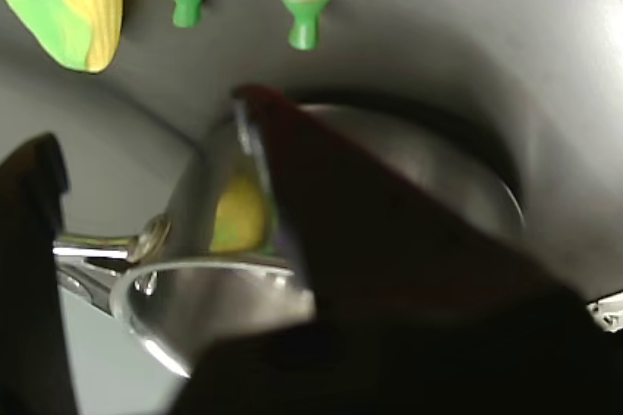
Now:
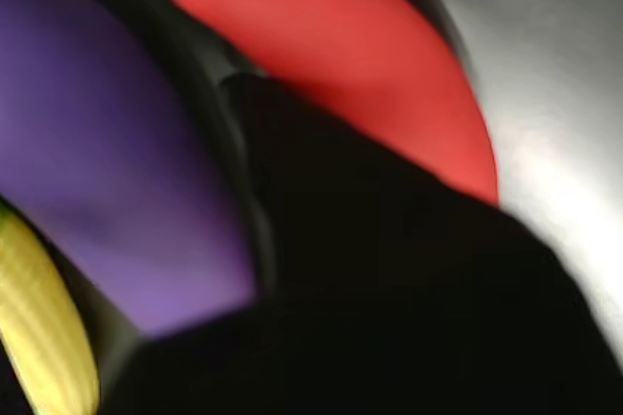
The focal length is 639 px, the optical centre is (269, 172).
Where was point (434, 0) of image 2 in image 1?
out of view
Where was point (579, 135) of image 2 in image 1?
out of view
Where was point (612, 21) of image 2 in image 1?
out of view
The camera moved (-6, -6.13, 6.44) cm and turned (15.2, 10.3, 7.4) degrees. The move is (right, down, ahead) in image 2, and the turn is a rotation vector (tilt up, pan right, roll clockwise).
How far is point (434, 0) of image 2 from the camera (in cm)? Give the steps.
Match in image 1: out of view, so can't triangulate
Depth by eye ≈ 11.8 cm
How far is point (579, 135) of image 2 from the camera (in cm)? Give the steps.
Match in image 1: out of view, so can't triangulate
Depth by eye ≈ 13.5 cm
